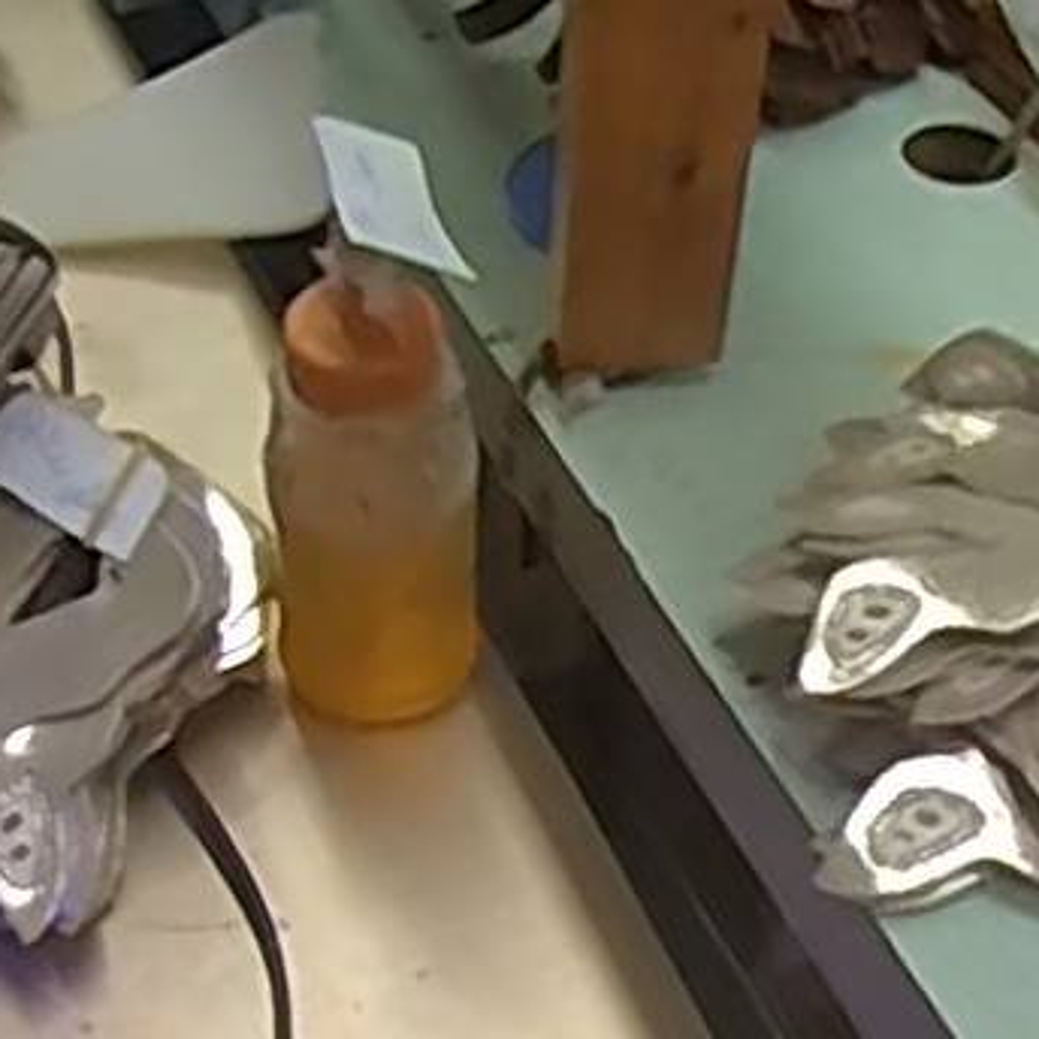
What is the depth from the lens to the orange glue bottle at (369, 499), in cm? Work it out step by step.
Opposite edges: (372, 291), (369, 724)
Actual size parallel to the image plane ≈ 10.4 cm
Size in pixels = √((372 − 369)² + (724 − 291)²) = 433 px
Focal length ≈ 1960 px
Depth = focal length × actual size ÷ size in pixels = 1960 × 10.4 ÷ 433 = 47.1 cm
